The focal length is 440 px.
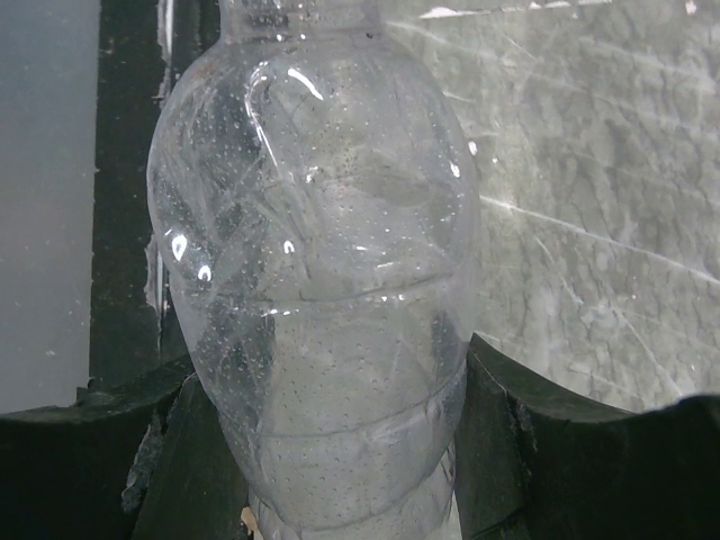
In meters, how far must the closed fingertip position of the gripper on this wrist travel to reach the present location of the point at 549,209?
0.160

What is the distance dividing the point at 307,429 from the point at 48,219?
32.5 centimetres

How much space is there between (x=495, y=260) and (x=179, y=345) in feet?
0.671

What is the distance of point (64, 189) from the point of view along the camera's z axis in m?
0.304

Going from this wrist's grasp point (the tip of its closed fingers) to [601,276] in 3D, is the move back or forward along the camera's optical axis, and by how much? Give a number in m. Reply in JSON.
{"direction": "forward", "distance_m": 0.098}

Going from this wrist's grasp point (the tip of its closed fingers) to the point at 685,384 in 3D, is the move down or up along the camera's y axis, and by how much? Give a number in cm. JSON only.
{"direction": "down", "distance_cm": 4.5}

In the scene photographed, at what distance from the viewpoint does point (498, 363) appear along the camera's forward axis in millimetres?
95

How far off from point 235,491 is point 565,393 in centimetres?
8.1

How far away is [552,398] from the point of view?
0.249 ft

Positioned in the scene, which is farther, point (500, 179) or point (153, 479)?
point (500, 179)

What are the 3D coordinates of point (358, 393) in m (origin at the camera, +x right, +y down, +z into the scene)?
(-0.001, 0.019, 0.066)

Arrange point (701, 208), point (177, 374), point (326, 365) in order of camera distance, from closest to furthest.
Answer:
1. point (326, 365)
2. point (177, 374)
3. point (701, 208)

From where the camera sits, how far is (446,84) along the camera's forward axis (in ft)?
0.878

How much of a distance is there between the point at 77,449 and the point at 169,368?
0.147ft

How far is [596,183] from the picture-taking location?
0.822 feet

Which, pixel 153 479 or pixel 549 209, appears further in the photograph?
pixel 549 209

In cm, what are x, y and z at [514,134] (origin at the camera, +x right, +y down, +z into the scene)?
(8.6, -7.9, 25.9)

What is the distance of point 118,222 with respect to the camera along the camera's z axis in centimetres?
29.4

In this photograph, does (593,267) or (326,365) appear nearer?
(326,365)

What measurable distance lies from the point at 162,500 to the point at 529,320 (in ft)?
0.724

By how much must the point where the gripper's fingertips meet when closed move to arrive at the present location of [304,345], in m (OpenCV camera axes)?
(-0.004, -0.007, -0.084)

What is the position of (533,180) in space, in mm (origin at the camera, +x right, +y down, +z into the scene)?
(96, -51, 256)

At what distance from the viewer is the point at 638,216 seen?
0.807 feet

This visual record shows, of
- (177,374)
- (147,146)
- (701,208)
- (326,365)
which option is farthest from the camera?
(147,146)

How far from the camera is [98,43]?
1.001 ft

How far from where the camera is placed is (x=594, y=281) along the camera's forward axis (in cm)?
24.8

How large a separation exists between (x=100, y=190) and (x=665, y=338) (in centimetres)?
36.2
